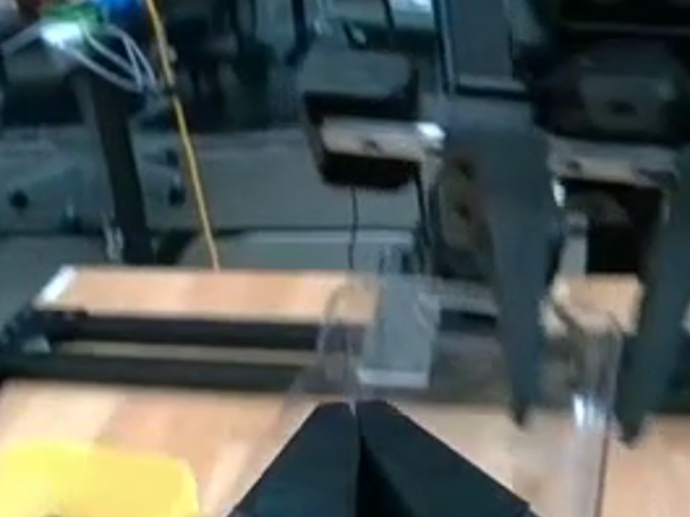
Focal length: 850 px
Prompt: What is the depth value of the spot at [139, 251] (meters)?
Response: 2.489 m.

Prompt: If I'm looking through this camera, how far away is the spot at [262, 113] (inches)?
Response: Depth: 138.4 in.

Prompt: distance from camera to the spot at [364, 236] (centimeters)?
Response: About 267.5 cm from the camera.

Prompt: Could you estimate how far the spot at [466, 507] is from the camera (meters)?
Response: I'd estimate 0.075 m.

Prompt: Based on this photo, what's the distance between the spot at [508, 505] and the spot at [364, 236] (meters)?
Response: It comes to 2.601 m.

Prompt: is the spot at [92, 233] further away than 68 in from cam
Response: Yep

